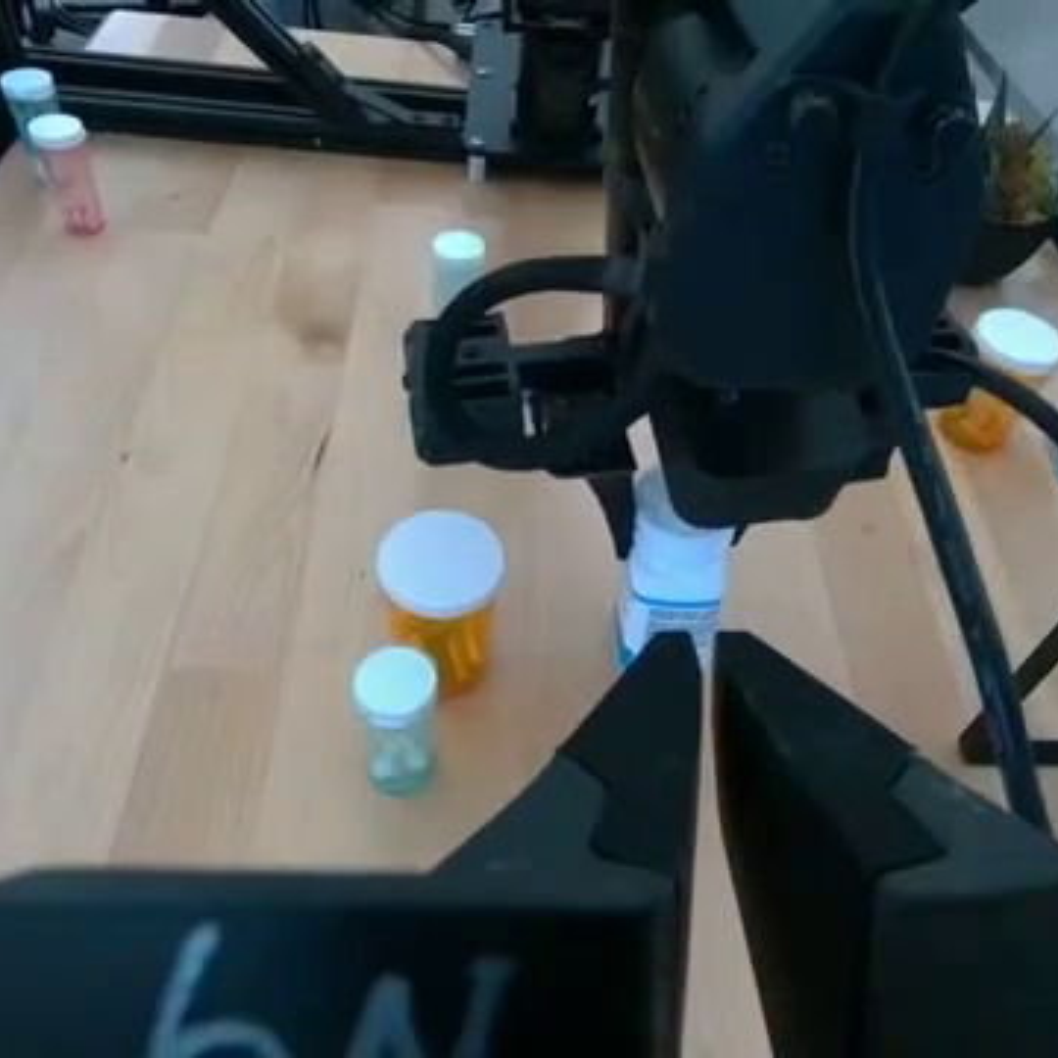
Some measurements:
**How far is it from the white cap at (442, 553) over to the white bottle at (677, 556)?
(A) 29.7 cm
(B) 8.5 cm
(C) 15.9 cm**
(B)

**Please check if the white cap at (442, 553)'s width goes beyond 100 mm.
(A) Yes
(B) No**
(B)

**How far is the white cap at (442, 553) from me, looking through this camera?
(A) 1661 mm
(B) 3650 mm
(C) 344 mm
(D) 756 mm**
(C)

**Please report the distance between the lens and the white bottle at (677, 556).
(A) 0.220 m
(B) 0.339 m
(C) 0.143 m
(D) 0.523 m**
(B)

